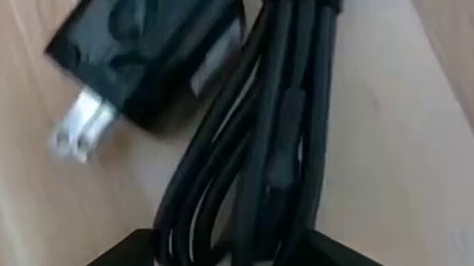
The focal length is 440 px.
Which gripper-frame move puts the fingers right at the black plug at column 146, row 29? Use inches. Left: 0.8 in, up: 2.0 in, forward: 0.1 in.
